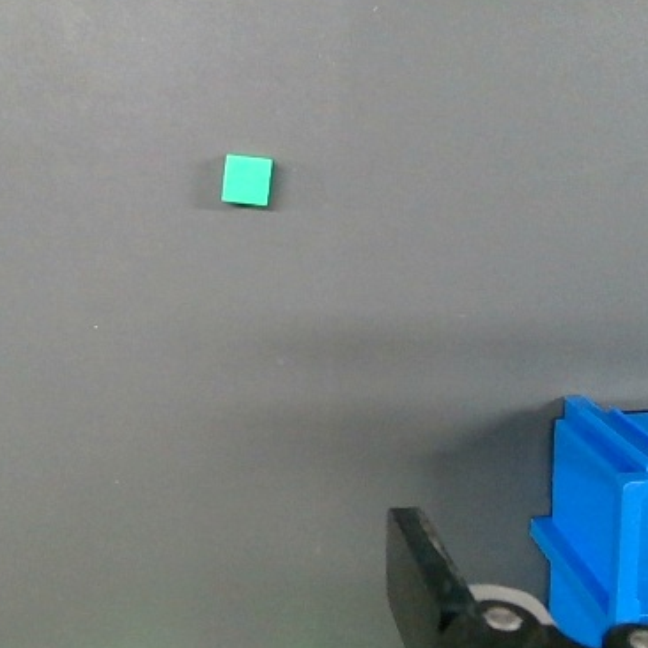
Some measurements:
If I'm looking through this camera, how far away is the green cube? No need to be exact. Reply in plain English. -> Relative to the camera, the green cube sits at a depth of 524mm.
check: width of the green cube < 10mm? (yes/no) -> No.
